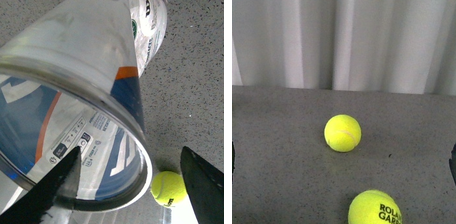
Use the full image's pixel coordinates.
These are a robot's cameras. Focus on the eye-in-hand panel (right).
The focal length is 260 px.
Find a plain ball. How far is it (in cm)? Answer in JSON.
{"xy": [342, 132], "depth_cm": 45.4}
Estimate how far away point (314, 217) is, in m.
0.369
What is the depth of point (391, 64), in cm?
66.5
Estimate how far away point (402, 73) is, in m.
0.665
